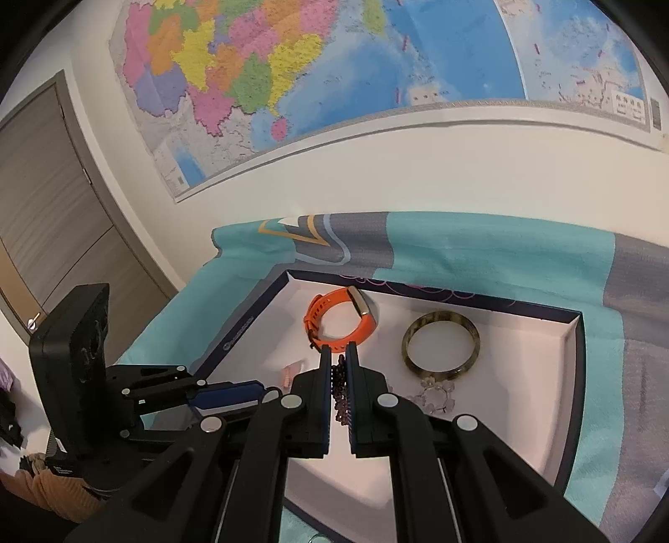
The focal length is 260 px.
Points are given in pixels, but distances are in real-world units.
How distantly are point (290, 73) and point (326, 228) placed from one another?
206mm

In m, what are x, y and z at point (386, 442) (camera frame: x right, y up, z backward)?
(0.015, -0.048, -0.060)

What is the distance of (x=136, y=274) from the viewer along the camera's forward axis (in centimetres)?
109.4

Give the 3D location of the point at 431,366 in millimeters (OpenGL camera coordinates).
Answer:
(73, -70, -172)

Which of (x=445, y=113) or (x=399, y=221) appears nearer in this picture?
(x=445, y=113)

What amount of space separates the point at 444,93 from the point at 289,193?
0.844 feet

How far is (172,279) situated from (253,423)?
4.939 ft

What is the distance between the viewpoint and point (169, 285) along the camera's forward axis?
125.9 cm

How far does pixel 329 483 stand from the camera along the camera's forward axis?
0.419 ft

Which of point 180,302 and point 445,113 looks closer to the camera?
point 445,113

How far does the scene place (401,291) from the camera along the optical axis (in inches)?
8.48

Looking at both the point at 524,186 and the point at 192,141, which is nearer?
the point at 524,186

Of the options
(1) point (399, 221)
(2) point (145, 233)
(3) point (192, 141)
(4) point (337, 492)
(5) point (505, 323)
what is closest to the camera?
(4) point (337, 492)

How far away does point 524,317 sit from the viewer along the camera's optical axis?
0.15 meters

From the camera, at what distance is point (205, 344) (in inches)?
11.64

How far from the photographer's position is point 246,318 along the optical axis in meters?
0.26

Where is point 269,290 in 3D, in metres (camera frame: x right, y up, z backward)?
(-0.074, -0.021, -0.285)

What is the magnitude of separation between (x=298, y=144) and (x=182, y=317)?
32.7 cm

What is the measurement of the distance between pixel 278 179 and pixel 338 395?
0.32 m

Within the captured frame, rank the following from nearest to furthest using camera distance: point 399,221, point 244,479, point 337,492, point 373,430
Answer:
point 244,479
point 373,430
point 337,492
point 399,221

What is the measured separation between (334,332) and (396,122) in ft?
0.70

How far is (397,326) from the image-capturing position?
0.699ft

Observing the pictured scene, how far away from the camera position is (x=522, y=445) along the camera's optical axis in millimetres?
98
